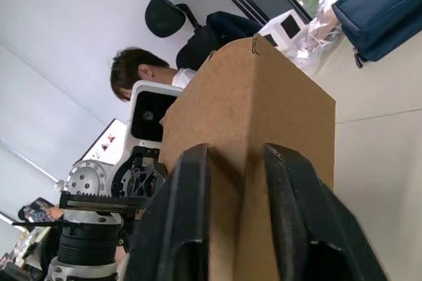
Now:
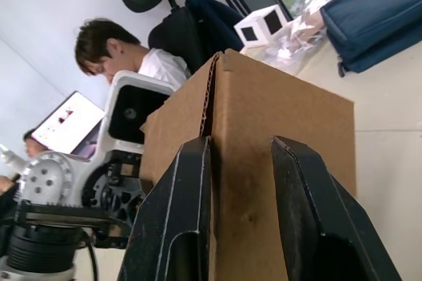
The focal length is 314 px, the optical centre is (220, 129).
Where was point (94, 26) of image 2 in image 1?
[126, 55]
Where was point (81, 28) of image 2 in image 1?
[114, 59]
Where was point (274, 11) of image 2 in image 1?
[290, 16]
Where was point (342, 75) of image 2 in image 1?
[360, 66]
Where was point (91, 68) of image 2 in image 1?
[126, 94]
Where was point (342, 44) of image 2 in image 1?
[356, 35]
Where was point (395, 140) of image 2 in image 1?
[415, 120]
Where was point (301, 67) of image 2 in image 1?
[320, 65]
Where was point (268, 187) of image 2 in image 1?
moved
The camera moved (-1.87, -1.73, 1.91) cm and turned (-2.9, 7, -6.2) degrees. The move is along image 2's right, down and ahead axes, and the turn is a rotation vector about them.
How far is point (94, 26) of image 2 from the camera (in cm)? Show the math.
Same point in image 1: (126, 55)
Lens distortion: small
Corrected for the turn = (126, 55) rotated by (2.9, -7, 6.2) degrees = (91, 22)
Disparity in y = 22 − 26 = -4 px, too small to triangulate
Depth ≈ 113.2 cm
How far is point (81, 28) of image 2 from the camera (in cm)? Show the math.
Same point in image 1: (114, 59)
Lens distortion: small
Corrected for the turn = (114, 59) rotated by (2.9, -7, 6.2) degrees = (77, 24)
Disparity in x = 77 − 81 = -4 px, too small to triangulate
Depth ≈ 112.7 cm
